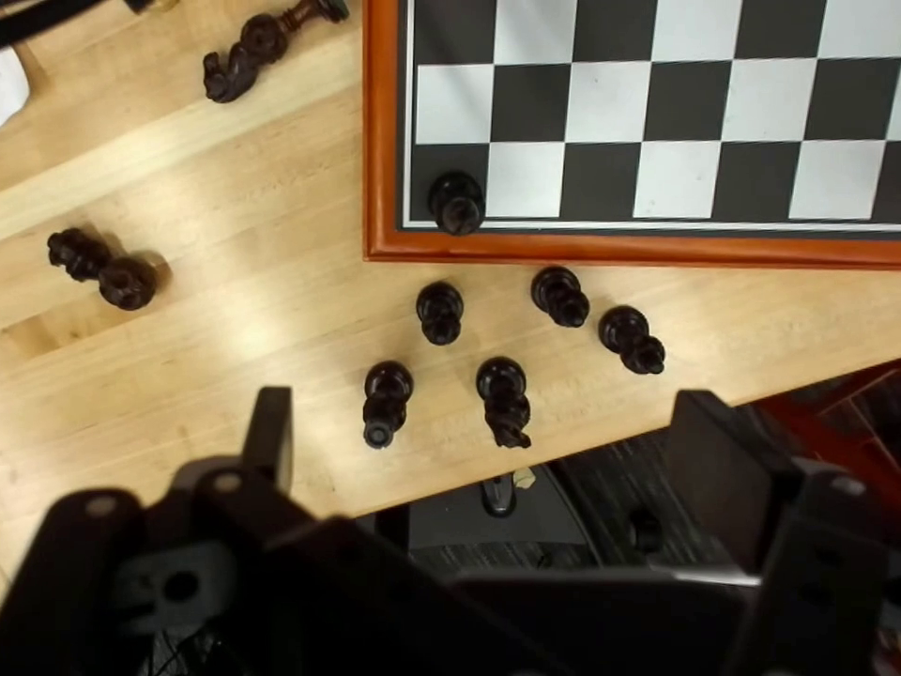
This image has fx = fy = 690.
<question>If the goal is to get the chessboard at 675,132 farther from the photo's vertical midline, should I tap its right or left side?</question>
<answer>left</answer>
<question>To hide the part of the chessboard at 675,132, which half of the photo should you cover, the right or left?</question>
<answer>right</answer>
